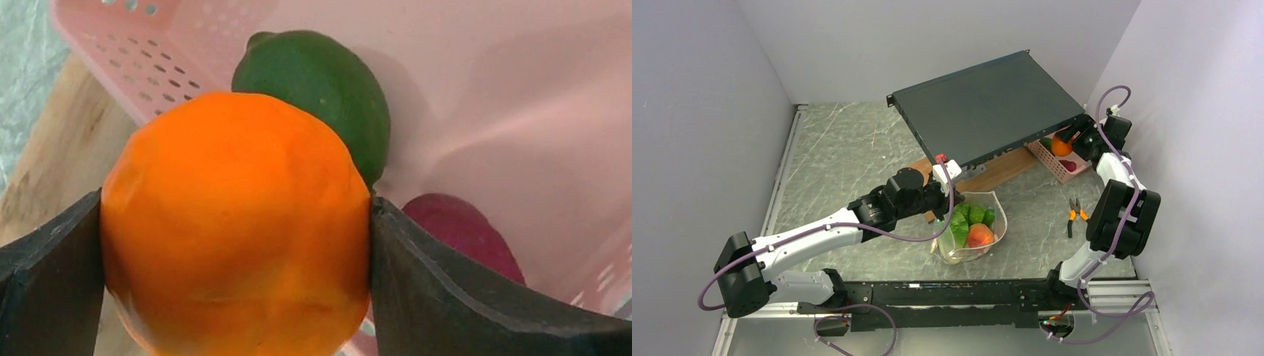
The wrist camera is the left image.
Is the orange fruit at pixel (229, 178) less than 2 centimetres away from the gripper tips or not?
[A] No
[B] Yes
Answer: [A] No
